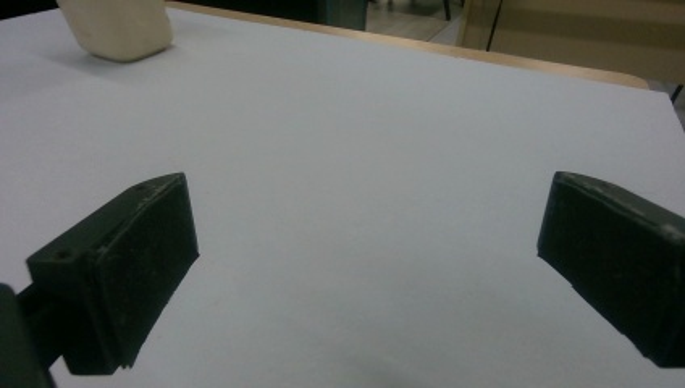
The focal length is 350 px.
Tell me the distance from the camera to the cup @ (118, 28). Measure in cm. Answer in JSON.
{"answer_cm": 35}
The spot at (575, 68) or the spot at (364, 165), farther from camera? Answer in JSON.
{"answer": "spot at (575, 68)"}
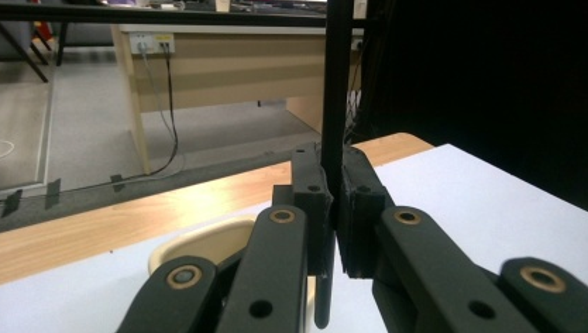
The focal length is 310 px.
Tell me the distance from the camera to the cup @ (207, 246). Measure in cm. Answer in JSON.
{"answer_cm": 20}
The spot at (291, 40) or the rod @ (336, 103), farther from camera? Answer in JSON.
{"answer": "spot at (291, 40)"}
